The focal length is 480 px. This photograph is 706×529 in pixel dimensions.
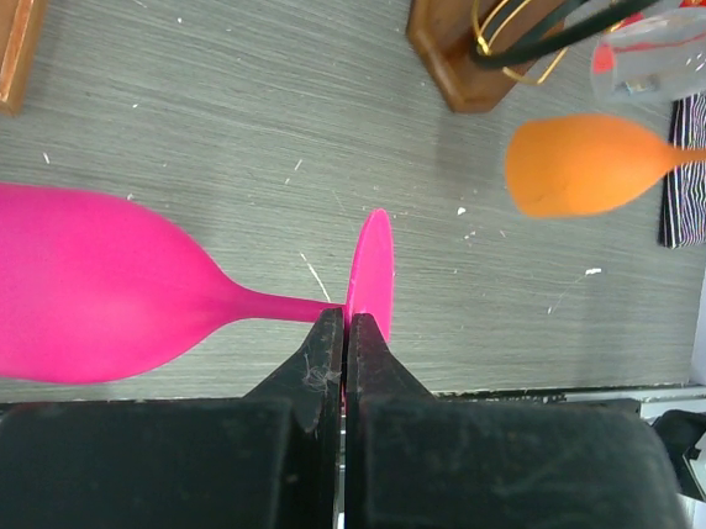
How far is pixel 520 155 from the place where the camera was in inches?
15.53

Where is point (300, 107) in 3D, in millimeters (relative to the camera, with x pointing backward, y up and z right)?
(-408, 132, -44)

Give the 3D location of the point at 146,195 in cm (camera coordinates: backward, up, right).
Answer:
(-35.5, 5.1, -15.3)

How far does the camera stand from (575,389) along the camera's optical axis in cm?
62.1

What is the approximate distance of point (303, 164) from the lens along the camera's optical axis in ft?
1.355

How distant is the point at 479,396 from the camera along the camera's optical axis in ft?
1.761

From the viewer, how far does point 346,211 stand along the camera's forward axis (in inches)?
17.19

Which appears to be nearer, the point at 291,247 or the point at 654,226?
the point at 291,247

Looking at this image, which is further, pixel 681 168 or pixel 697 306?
pixel 697 306

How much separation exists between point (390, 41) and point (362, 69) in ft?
0.140

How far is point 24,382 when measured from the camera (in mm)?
328

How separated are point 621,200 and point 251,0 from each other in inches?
12.74

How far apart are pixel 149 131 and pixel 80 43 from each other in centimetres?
7.0

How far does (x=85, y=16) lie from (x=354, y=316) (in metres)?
0.321

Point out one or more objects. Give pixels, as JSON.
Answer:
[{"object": "pink wine glass", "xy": [73, 282]}]

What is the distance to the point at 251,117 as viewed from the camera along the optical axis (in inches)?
15.26

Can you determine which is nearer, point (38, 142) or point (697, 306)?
point (38, 142)

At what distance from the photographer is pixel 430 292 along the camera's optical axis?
0.491 meters
